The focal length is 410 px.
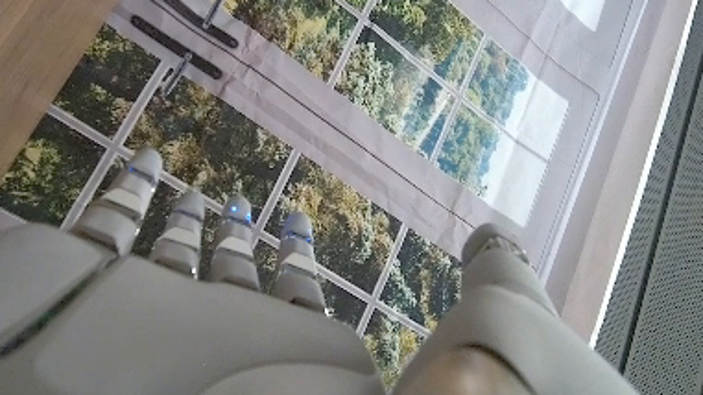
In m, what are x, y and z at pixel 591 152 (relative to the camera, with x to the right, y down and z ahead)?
(0.421, -0.076, 0.791)

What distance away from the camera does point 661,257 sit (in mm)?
1408

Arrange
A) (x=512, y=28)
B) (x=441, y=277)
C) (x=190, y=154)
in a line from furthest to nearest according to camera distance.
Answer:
(x=512, y=28) > (x=441, y=277) > (x=190, y=154)

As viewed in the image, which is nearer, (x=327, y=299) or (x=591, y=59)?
(x=327, y=299)

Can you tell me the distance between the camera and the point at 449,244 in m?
0.662

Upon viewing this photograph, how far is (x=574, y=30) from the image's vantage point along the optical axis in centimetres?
78.9

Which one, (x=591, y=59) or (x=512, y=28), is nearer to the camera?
(x=512, y=28)

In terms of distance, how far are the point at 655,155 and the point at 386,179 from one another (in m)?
1.375

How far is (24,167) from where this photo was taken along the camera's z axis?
16.48 inches

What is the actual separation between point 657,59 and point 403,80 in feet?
1.866

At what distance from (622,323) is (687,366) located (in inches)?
7.35

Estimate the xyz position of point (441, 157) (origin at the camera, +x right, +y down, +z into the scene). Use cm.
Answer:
(13.6, -5.8, 66.1)

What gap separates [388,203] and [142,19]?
402 mm

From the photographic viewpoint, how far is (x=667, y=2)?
2.927 feet

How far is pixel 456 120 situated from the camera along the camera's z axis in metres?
0.676

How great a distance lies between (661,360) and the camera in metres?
1.286

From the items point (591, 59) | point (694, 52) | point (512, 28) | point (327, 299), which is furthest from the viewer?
point (694, 52)

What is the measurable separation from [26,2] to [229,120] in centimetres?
25.3

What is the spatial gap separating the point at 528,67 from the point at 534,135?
0.358 feet

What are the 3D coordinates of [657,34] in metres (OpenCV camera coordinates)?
(0.590, -0.297, 0.876)

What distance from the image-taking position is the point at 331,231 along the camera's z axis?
0.575 m

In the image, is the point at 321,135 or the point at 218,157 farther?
the point at 321,135

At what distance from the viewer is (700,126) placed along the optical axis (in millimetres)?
1495
